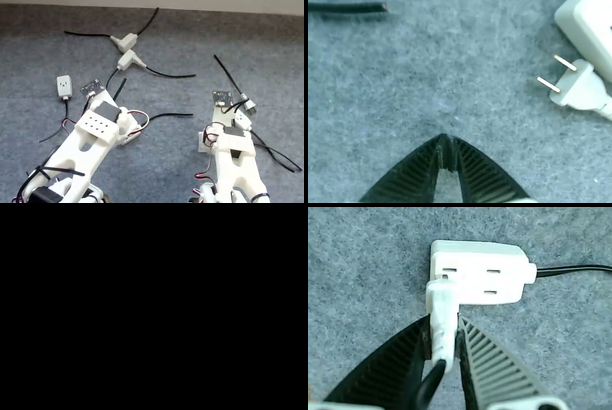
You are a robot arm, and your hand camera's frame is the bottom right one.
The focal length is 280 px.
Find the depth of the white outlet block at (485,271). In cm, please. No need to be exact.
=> roughly 14 cm
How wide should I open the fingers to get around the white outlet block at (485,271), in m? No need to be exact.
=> roughly 0.03 m
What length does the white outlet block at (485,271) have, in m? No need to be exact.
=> roughly 0.06 m
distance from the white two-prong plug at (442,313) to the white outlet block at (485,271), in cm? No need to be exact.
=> roughly 3 cm
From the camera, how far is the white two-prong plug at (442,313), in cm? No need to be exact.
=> roughly 12 cm
